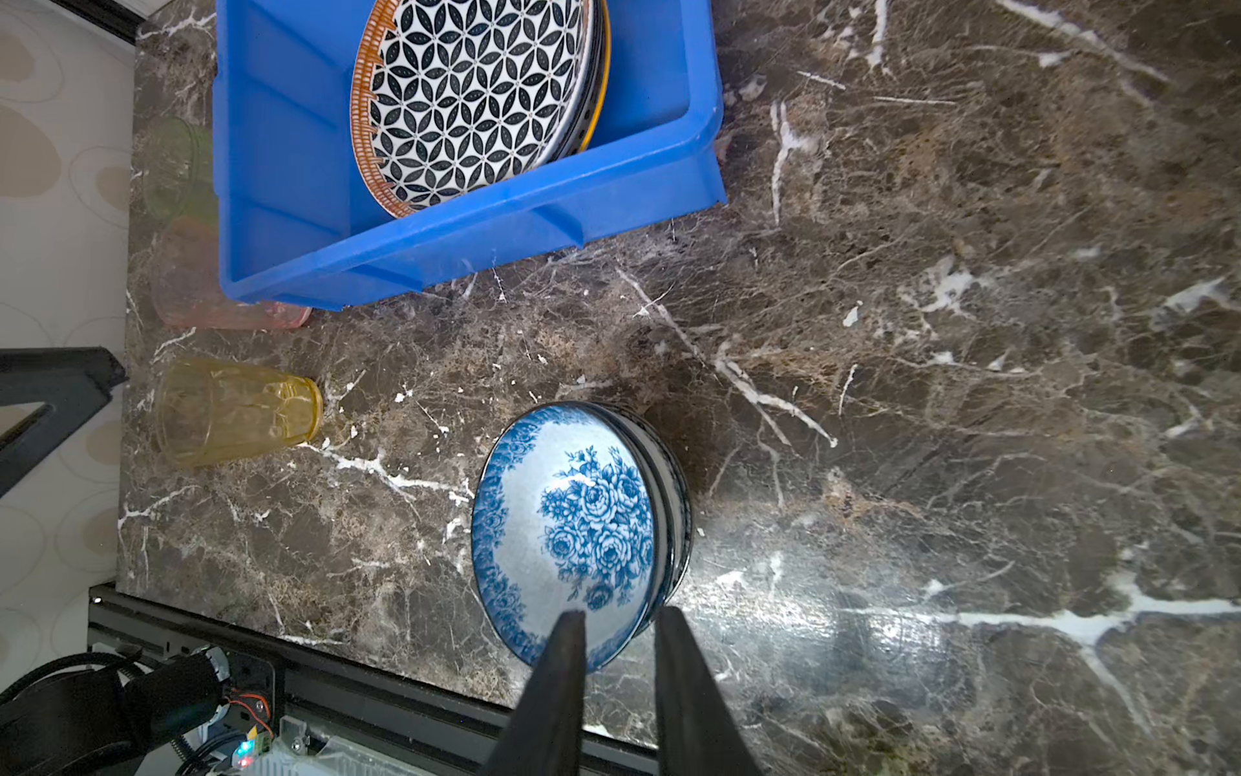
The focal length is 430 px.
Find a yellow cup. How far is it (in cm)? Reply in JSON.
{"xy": [230, 410], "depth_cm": 33.7}
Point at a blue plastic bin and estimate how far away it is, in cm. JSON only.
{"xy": [286, 57], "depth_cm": 36.5}
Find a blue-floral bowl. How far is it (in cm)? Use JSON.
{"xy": [575, 535], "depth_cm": 25.5}
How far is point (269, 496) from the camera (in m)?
0.441
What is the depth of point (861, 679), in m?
0.237
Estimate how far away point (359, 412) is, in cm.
39.4
